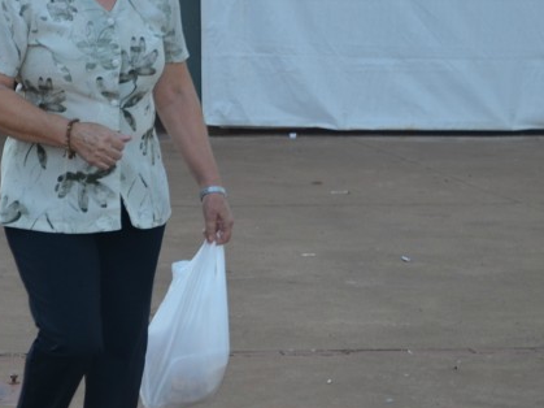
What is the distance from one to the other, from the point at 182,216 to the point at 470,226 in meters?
1.60

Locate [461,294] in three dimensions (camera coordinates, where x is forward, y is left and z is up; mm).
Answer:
(7989, -852, -405)

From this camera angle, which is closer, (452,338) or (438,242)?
(452,338)

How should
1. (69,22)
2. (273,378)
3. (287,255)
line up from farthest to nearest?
(287,255)
(273,378)
(69,22)

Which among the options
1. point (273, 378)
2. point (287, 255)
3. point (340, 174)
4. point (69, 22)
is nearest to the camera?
point (69, 22)

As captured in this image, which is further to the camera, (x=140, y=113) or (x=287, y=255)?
(x=287, y=255)

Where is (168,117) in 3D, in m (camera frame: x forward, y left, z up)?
(4.73, 0.28, 0.23)

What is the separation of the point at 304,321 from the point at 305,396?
1174mm

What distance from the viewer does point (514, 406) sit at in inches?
241

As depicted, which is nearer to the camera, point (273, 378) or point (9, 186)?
point (9, 186)

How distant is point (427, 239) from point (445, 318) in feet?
6.12

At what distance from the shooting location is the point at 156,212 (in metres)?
4.55

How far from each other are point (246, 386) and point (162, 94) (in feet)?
6.23

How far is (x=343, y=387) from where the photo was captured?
20.9 ft

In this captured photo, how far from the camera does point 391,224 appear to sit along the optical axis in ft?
32.1

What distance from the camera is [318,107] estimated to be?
13524 millimetres

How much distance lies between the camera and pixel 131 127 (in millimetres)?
4520

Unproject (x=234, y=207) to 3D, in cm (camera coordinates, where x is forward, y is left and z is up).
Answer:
(1032, 22, -2)

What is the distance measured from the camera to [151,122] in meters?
4.60

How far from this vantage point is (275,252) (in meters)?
8.89

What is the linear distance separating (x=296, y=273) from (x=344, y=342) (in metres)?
1.37

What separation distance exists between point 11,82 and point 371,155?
8.38 meters

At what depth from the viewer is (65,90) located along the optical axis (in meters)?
4.42
